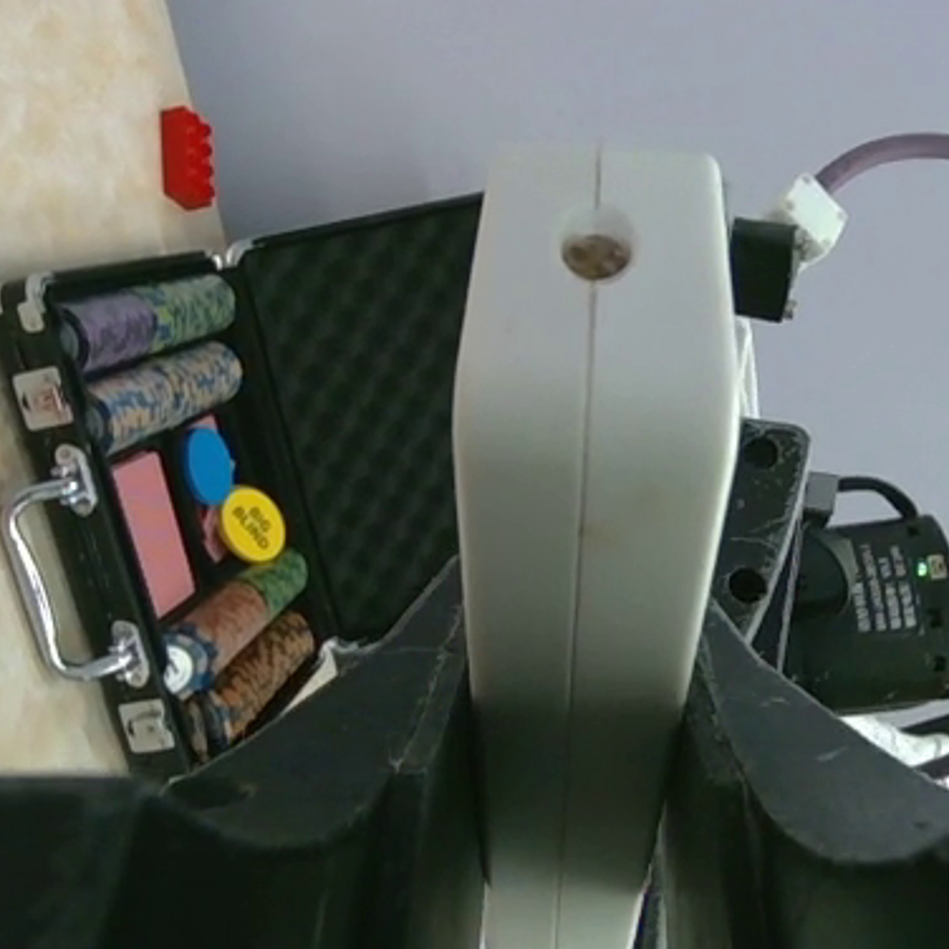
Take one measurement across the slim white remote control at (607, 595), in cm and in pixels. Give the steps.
Actual size ≈ 2.0 cm
Endpoints: (465, 595), (707, 595)
Size in the image = 707 − 465 = 242 px
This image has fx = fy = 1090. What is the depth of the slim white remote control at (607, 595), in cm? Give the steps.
Distance from the camera = focal length × actual size / size in the image = 1090 × 2.0 / 242 = 9.0 cm
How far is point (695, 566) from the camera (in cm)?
8.8
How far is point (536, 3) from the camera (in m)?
0.825
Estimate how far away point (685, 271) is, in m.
0.086
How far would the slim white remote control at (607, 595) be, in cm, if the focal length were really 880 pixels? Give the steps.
Distance from the camera = focal length × actual size / size in the image = 880 × 2.0 / 242 = 7.3 cm
